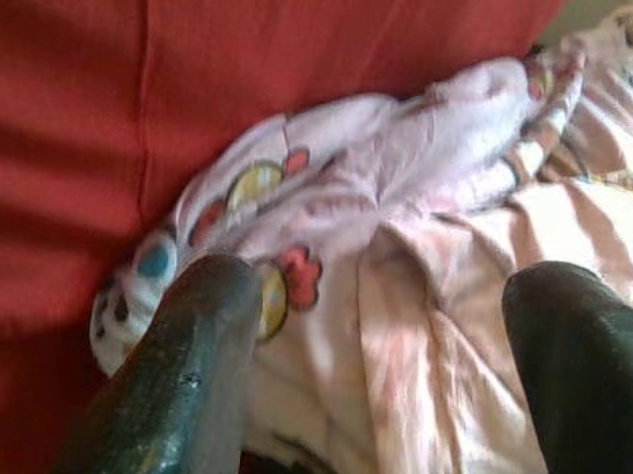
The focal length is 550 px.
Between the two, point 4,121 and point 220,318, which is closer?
point 220,318

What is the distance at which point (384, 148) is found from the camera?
492mm

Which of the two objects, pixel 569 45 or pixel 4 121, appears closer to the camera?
pixel 4 121

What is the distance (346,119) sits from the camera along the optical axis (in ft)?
1.71

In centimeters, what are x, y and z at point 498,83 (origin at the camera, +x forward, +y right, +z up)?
(58.7, 19.6, 16.7)

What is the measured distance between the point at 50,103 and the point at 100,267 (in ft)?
0.52

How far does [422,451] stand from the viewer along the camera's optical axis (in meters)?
0.34

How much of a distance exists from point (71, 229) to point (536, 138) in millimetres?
446

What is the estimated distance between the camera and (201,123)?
41.7 cm

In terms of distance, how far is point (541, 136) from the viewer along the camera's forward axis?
1.858ft

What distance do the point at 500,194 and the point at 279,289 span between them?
214 millimetres

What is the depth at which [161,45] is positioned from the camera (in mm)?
324

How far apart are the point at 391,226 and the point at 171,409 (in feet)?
1.13

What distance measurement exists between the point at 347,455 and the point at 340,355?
70 mm

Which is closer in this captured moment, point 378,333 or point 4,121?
point 4,121

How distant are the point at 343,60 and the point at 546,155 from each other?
0.24 meters

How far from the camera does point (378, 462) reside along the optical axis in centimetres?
34.4

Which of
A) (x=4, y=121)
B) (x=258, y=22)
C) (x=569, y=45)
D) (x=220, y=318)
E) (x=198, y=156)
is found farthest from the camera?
(x=569, y=45)

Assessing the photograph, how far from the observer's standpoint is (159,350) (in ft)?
0.22

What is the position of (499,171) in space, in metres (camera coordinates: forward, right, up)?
(0.494, 0.167, 0.060)

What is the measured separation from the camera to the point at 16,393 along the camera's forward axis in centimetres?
42.5

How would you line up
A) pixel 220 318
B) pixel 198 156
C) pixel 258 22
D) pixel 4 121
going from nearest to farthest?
pixel 220 318, pixel 4 121, pixel 258 22, pixel 198 156

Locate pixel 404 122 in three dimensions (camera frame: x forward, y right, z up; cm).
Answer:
(51.3, 8.2, 10.7)
